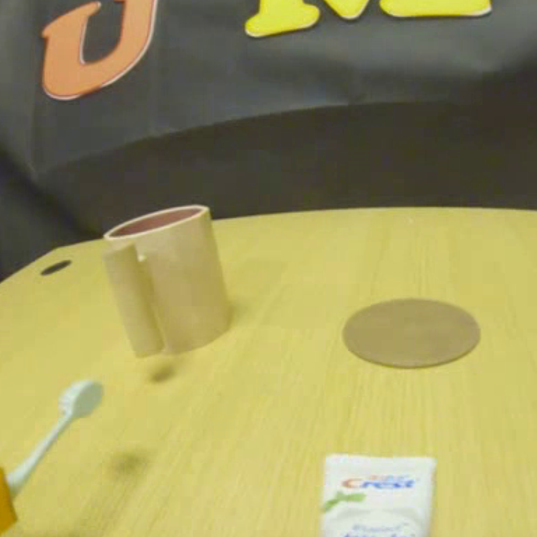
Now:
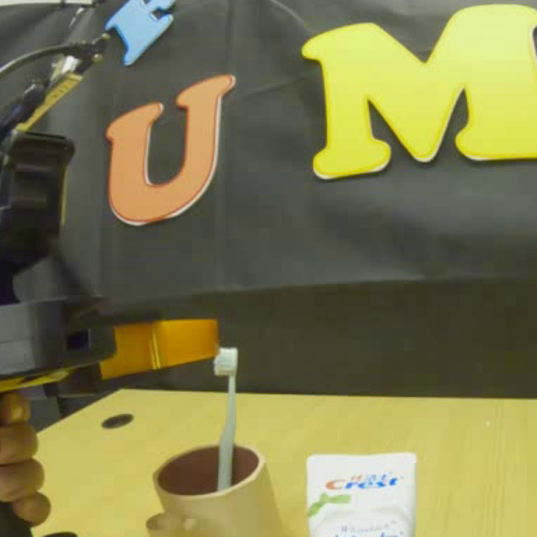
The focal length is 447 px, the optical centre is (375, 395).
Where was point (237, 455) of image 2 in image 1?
[184, 215]
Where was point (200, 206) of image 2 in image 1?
[134, 72]
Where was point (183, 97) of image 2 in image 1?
out of view
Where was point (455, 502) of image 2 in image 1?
[380, 271]
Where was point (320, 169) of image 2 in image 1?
[252, 30]
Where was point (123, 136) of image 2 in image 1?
[59, 32]
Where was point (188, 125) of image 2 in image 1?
[125, 13]
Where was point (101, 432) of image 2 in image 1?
[41, 279]
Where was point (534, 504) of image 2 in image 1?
[454, 270]
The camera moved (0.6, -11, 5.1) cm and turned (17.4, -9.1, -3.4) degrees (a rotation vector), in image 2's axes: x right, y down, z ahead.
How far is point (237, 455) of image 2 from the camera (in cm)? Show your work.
Match in image 1: (184, 215)
Lens distortion: too large to triangulate
Depth ~ 29.0 cm
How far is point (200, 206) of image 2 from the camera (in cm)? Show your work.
Match in image 1: (134, 72)
Lens distortion: too large to triangulate
Depth ~ 61.3 cm
